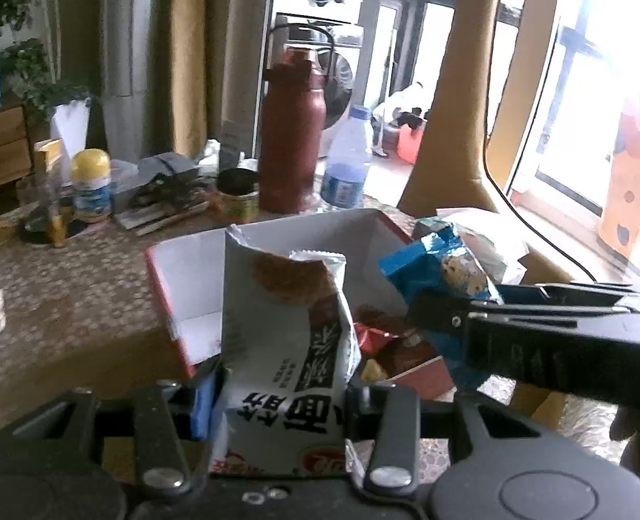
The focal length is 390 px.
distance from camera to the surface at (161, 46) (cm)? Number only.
137.7
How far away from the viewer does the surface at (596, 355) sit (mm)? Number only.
106
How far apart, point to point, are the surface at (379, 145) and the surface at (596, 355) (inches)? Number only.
99.7
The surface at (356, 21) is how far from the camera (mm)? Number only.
1886
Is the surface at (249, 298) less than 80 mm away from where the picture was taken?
No.
